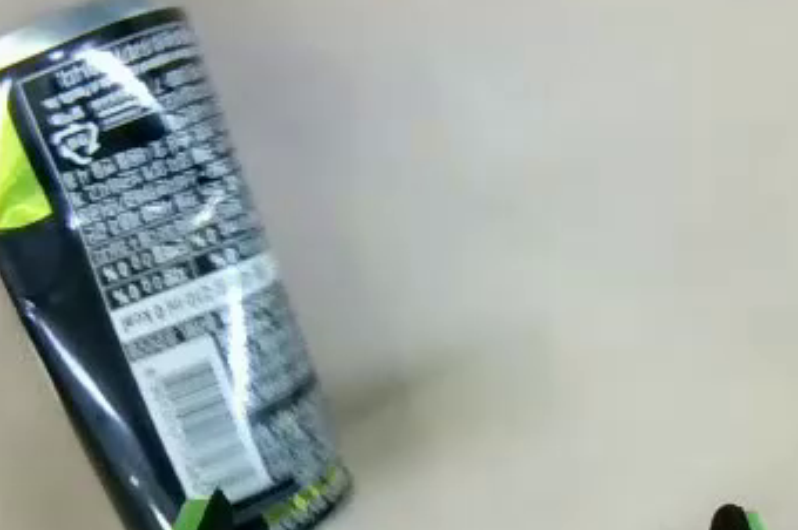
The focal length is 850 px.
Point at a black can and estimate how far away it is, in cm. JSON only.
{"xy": [156, 296], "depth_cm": 15.0}
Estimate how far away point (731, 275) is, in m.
0.245
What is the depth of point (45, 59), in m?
0.138
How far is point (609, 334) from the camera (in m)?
0.236
